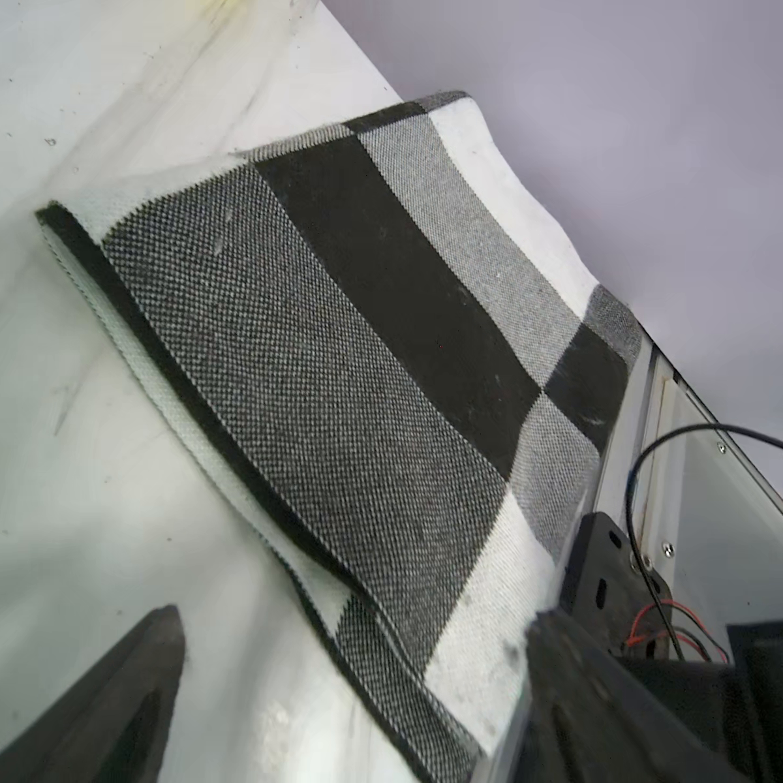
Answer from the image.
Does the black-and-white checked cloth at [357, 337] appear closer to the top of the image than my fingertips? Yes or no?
yes
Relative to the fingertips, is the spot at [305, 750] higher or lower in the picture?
lower
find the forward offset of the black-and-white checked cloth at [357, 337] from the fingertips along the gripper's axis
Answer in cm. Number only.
11.4
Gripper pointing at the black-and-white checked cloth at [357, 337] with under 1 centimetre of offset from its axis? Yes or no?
no
